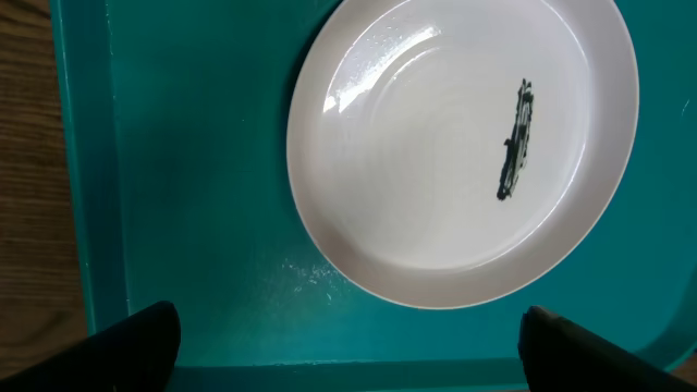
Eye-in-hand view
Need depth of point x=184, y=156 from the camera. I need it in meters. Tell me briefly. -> Roughly 0.175 metres from the viewpoint.
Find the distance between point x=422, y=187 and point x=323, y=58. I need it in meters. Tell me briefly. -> That's roughly 0.085 metres.
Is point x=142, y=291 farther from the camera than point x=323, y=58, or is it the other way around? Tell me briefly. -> Point x=142, y=291 is further.
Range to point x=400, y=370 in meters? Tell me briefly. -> It's 0.235 metres away.
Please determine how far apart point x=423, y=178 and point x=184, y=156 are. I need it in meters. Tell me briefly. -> That's roughly 0.124 metres.
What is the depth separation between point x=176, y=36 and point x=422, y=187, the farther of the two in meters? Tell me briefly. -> That's about 0.037 metres.
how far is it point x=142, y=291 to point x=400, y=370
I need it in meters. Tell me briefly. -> The distance is about 0.167 metres.
